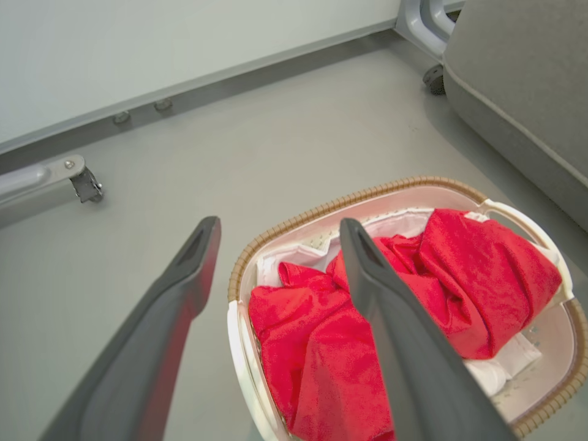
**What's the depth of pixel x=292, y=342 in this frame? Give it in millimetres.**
It's 285 millimetres away.

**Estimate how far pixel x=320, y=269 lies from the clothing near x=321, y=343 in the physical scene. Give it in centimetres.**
Straight line: 11.5 centimetres.

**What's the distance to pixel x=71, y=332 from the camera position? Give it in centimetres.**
About 40.8 centimetres from the camera.

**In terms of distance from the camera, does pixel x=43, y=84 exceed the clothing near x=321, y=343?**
yes

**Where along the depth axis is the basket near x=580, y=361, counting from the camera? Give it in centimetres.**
Depth: 24.0 centimetres.

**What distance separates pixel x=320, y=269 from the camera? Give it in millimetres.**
Around 370 millimetres.

